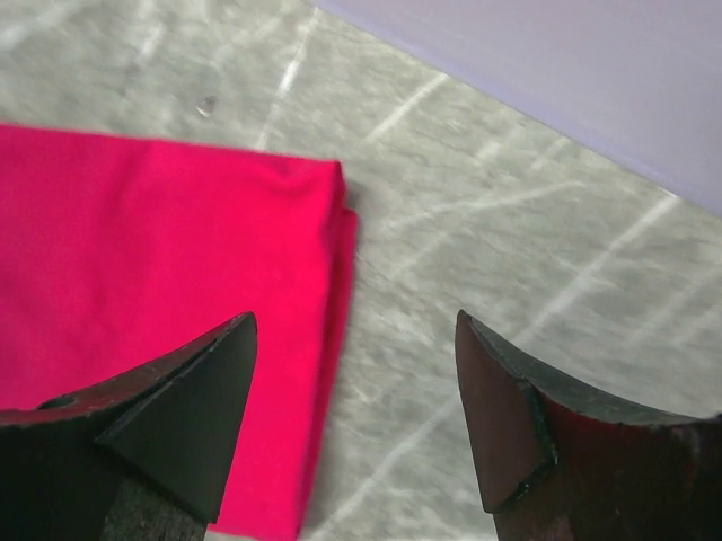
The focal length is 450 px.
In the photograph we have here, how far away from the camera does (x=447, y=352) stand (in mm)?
259

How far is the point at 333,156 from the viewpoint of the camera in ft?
0.899

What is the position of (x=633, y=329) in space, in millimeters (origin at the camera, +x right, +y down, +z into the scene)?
(148, 35, 248)

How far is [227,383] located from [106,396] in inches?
1.61

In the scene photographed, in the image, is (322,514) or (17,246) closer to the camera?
(322,514)

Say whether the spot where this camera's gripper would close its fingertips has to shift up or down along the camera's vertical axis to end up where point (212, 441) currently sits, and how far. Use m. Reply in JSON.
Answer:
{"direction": "down", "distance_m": 0.024}

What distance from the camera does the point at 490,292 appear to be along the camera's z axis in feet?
0.847

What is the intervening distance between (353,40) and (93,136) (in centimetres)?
18.0

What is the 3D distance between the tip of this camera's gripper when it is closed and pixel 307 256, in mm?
110

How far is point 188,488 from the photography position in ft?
0.309

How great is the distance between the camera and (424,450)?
25.8 centimetres

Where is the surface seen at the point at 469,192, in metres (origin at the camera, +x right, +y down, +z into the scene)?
(0.059, -0.045, 0.263)

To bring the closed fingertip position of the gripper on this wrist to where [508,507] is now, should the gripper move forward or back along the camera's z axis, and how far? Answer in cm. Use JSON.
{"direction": "back", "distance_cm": 5.9}

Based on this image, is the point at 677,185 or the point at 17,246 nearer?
the point at 677,185

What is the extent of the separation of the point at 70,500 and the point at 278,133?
0.248m

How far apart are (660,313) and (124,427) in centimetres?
26.8

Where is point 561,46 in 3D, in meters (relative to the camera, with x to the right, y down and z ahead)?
(0.113, -0.131, 0.260)

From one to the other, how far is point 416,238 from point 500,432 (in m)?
0.178

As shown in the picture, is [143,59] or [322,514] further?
[143,59]

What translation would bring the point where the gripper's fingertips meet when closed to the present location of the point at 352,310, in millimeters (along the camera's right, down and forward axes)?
(-5, 7, 118)

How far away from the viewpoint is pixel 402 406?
26.0 centimetres

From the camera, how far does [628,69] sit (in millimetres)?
254

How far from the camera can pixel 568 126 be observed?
25.7 cm

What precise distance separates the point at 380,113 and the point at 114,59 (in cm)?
18.6

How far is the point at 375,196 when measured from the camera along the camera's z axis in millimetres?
269
